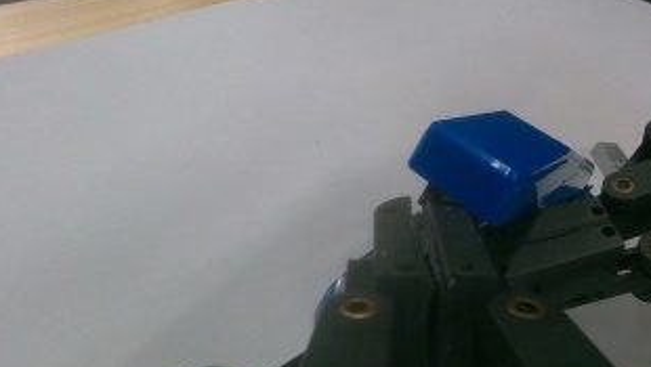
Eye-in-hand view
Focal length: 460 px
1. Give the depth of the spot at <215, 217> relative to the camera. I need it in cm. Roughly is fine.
The spot at <215, 217> lies at roughly 18 cm from the camera.
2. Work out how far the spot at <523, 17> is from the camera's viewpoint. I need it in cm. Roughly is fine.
The z-distance from the camera to the spot at <523, 17> is 36 cm.
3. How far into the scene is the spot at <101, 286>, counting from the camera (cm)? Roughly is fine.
Relative to the camera, the spot at <101, 286> sits at a depth of 16 cm.
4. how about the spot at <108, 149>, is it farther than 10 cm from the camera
Yes
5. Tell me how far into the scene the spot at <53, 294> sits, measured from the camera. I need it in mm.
The camera is separated from the spot at <53, 294> by 153 mm.
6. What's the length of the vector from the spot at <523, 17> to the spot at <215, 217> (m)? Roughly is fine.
The direct distance between the spot at <523, 17> and the spot at <215, 217> works out to 0.31 m.
